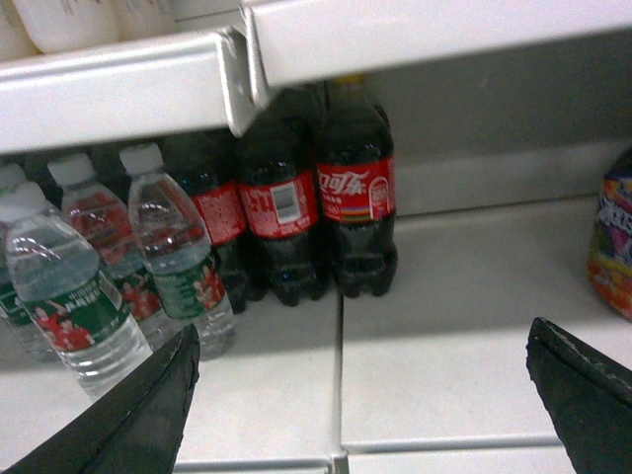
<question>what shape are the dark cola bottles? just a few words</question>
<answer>tall and rounded, narrowing upwards</answer>
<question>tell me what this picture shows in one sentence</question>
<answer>a gripper's two dark fingers are in front of a white shelf holding water bottles, dark cola bottles with red labels and a colourful item at the right edge.</answer>
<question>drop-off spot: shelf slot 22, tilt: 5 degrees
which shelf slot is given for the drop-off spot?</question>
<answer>the drop-off spot is shelf slot 22.</answer>
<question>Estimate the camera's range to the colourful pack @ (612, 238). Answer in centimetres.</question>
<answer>35.4</answer>
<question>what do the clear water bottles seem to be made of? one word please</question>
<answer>plastic</answer>
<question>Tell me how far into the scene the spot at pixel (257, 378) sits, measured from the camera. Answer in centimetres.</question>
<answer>38.6</answer>
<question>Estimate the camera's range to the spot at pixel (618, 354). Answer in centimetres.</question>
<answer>33.3</answer>
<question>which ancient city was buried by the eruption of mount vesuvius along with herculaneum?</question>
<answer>pompeii was buried along with herculaneum in 79 ad.</answer>
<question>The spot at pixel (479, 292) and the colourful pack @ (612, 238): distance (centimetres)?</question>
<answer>13.2</answer>
